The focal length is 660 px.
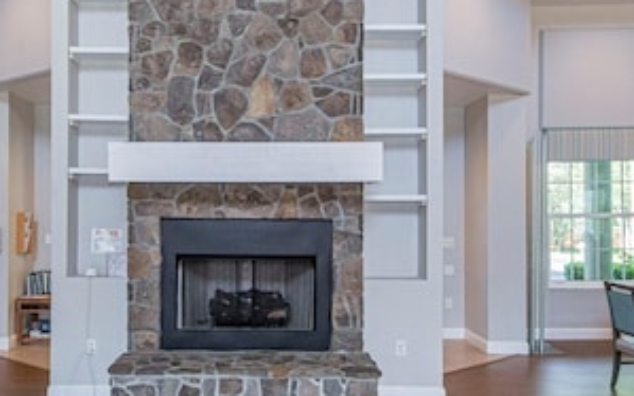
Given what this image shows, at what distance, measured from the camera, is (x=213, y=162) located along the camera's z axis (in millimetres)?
4737

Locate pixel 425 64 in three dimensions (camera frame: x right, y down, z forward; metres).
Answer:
(0.84, -1.06, 5.39)

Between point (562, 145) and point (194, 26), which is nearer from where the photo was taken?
point (194, 26)

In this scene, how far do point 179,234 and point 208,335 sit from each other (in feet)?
2.64

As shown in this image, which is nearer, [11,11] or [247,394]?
[247,394]

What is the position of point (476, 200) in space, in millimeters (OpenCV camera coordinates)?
(1756, 22, 7708)

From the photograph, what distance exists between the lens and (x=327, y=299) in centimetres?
509

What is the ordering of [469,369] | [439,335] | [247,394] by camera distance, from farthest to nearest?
1. [469,369]
2. [439,335]
3. [247,394]

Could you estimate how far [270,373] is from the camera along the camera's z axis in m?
4.42

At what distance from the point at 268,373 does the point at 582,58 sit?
18.9 feet

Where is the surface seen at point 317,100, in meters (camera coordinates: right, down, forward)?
(-0.02, -0.75, 5.13)

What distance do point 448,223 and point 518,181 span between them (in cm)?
102

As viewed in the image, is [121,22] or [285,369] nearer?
[285,369]

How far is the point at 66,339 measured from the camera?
16.6ft

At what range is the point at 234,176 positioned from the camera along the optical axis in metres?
4.74

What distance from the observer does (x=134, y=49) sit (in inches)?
197

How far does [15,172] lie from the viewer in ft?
23.4

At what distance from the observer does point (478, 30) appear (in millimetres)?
6612

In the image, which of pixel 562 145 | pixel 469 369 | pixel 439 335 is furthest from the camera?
pixel 562 145

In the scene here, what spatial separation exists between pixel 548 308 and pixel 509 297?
3.44 feet

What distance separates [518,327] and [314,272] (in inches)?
126

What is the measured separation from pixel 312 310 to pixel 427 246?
104 centimetres

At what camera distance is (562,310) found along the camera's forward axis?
8.21 metres
